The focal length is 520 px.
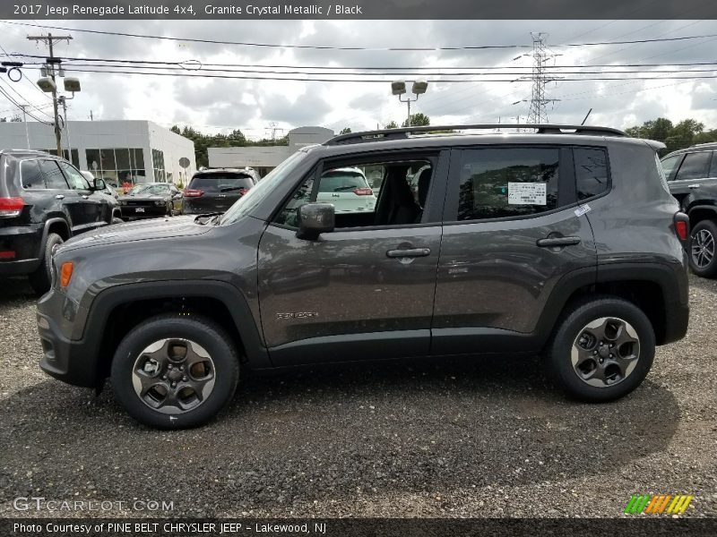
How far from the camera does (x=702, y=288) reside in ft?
22.8

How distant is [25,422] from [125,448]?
85 cm

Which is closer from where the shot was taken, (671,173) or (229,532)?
(229,532)

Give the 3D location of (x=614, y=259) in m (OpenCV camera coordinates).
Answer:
(1.67, -0.06, 3.40)

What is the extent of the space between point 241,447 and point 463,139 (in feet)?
7.86

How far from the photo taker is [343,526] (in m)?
2.37

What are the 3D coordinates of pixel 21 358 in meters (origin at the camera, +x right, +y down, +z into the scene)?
(-2.95, 0.79, 4.55)

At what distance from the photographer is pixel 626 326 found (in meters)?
3.47

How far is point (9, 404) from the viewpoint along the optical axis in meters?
3.64

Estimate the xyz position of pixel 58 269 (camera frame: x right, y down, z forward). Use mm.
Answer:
(-1860, 8, 3223)

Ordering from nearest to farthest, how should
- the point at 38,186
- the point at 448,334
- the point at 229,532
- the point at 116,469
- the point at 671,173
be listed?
the point at 229,532
the point at 116,469
the point at 448,334
the point at 38,186
the point at 671,173

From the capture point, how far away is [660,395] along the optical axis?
12.2ft

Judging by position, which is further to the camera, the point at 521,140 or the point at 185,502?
the point at 521,140

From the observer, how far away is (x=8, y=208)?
593 centimetres

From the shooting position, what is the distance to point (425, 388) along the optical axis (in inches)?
150

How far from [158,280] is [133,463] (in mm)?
1034

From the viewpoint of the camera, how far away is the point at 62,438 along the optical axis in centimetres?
316

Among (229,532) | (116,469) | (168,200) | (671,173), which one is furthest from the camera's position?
(168,200)

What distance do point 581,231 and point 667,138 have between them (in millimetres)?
88452

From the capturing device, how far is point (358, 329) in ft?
10.9

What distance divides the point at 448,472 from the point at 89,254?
245 cm

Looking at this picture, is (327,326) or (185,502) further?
(327,326)

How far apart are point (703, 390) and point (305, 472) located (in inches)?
117
